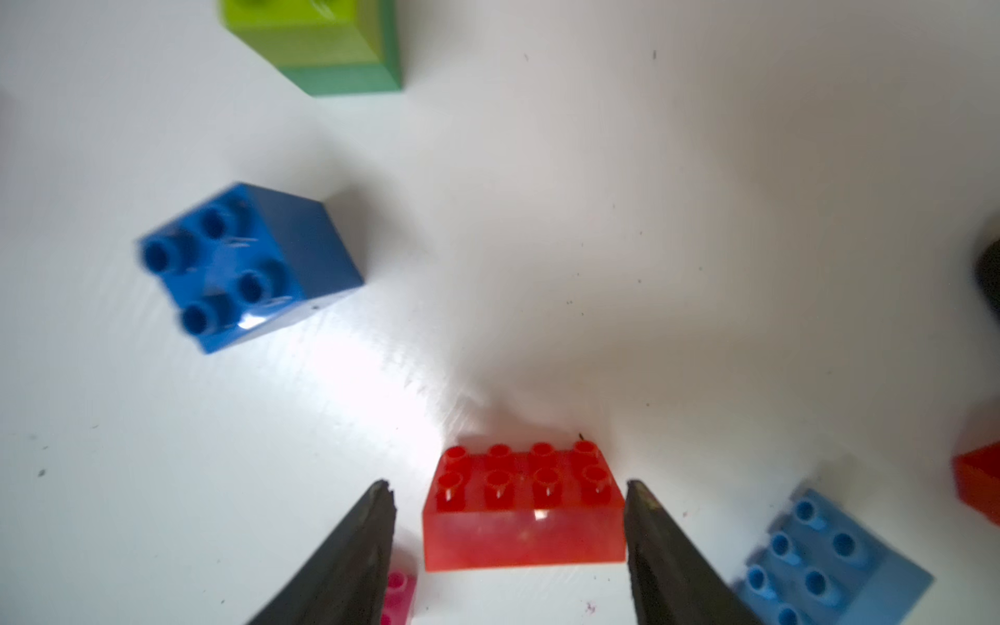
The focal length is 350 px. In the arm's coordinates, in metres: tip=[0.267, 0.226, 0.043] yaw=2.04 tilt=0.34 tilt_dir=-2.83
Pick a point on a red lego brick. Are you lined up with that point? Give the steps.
Red lego brick: pixel (529, 509)
Where the gripper would land: (504, 430)
Gap right in the picture ~ 0.007 m
Gap up in the picture ~ -0.011 m
Picture right, in the arm's axes = (cos(yaw), sin(yaw)) = (cos(2.04), sin(2.04)) = (-0.452, 0.892)
Picture up, in the arm's axes = (-sin(yaw), cos(yaw)) = (-0.892, -0.452)
Move = gap right * picture right + gap up * picture up = 0.007 * (-0.452, 0.892) + (-0.011) * (-0.892, -0.452) = (0.007, 0.011) m
Goal = tip + move = (0.267, 0.226) + (0.007, 0.011) = (0.274, 0.237) m
Length of the move = sqrt(0.007**2 + 0.011**2) = 0.013 m
Lined up (within 0.02 m)? 0.013 < 0.02, so yes
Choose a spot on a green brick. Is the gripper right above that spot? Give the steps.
Green brick: pixel (303, 33)
Where the gripper would land: (504, 430)
Gap right in the picture ~ -0.053 m
Gap up in the picture ~ 0.116 m
Picture right, in the arm's axes = (cos(yaw), sin(yaw)) = (cos(2.04), sin(2.04)) = (-0.452, 0.892)
Picture up, in the arm's axes = (-sin(yaw), cos(yaw)) = (-0.892, -0.452)
Move = gap right * picture right + gap up * picture up = -0.053 * (-0.452, 0.892) + 0.116 * (-0.892, -0.452) = (-0.080, -0.100) m
Goal = tip + move = (0.267, 0.226) + (-0.080, -0.100) = (0.187, 0.126) m
Length of the move = sqrt((-0.080)**2 + (-0.100)**2) = 0.128 m
Lined up (within 0.02 m)? 0.128 >= 0.02, so no
